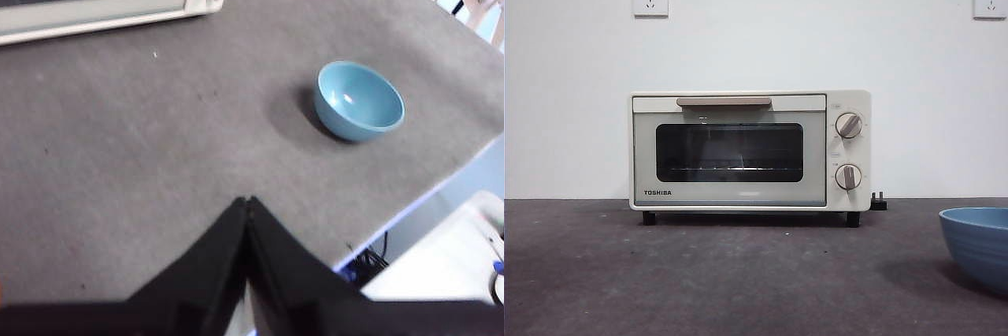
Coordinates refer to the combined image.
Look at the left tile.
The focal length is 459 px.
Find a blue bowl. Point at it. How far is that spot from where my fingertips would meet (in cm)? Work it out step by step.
Where the fingertips would meet: pixel (249, 230), depth ≈ 12.3 cm
Blue bowl: pixel (359, 100), depth ≈ 64.7 cm
Forward = object depth − fingertip depth = 64.7 − 12.3 = 52.4 cm
Right of the fingertips ≈ 15.9 cm
Down from the fingertips ≈ -5.7 cm
Total distance = √(forward² + right² + down²) = √(52.4² + 15.9² + (-5.7)²) = 55.1 cm
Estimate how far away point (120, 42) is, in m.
0.604
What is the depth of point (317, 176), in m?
0.553
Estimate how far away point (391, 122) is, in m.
0.587
